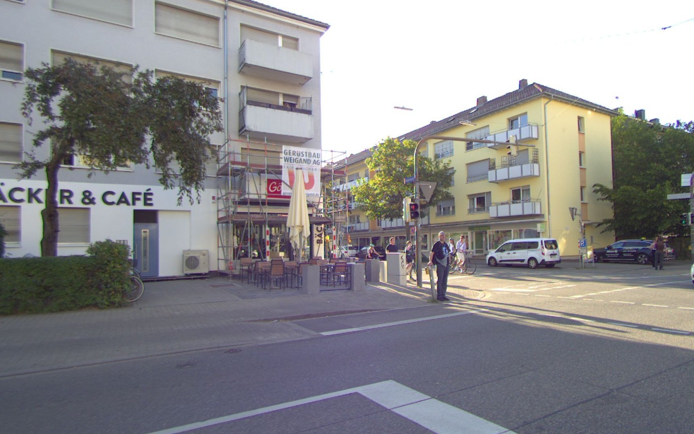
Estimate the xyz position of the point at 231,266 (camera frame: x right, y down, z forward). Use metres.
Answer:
(-4.93, 2.02, 17.11)

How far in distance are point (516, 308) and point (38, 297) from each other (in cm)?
1056

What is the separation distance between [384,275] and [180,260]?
8343 mm

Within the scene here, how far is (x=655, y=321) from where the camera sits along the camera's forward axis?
6820 millimetres

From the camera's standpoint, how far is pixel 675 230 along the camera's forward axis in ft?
92.0

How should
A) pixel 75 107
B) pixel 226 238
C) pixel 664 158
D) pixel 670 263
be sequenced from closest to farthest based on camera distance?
pixel 75 107
pixel 226 238
pixel 670 263
pixel 664 158

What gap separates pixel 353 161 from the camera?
53.9 meters

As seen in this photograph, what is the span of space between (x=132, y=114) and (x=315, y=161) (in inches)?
381

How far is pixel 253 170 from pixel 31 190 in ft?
25.8

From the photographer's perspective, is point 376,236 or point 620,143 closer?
point 620,143

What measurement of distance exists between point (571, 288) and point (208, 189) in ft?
47.1

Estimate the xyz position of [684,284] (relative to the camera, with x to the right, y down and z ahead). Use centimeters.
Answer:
(995, 192, 1163)

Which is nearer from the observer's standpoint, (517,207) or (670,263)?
(670,263)

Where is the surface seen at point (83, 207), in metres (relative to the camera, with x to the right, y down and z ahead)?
(-10.08, -0.34, 15.51)

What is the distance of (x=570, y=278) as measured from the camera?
14968 millimetres

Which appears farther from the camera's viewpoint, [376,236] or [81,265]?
[376,236]

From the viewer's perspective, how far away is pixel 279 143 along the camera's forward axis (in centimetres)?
1682

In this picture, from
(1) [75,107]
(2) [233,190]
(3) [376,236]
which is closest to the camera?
(1) [75,107]

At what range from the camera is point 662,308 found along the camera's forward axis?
7.97 meters

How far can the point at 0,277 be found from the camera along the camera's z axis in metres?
8.51

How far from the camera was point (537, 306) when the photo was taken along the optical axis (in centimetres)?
871

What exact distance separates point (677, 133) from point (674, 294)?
2493 cm

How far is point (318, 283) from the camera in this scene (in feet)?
45.6
